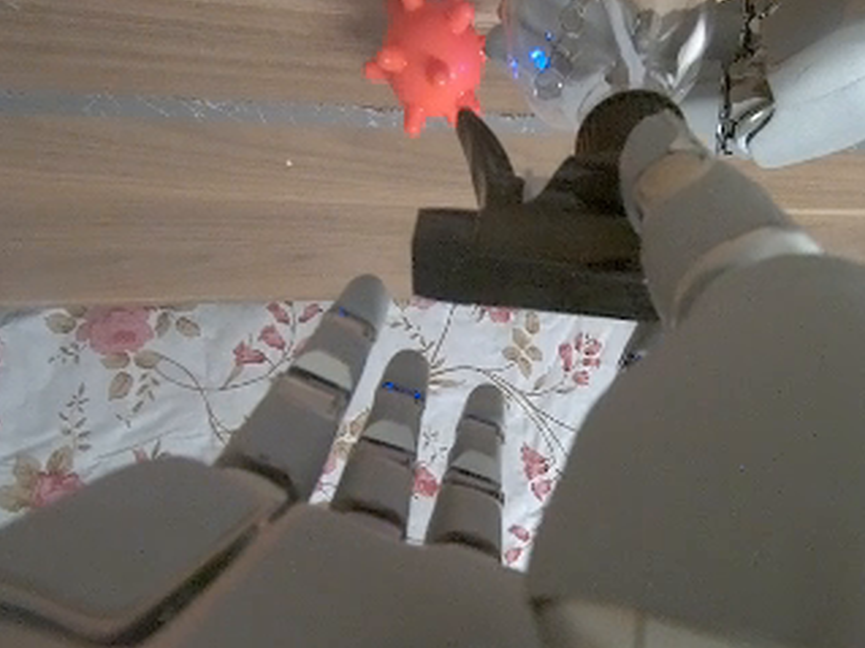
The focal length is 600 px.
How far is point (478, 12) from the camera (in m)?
0.325
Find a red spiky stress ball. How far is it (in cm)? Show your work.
Location: (424, 63)
Endpoints: (377, 52), (485, 64)
Size in the image = sqrt((485 - 377)^2 + (64 - 52)^2) = 109 px
Actual size: about 5.3 cm
Depth = focal length * actual size / size in the image = 600 * 5.3 / 109 = 29.2 cm
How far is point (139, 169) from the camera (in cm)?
39.4
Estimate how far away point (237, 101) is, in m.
0.355
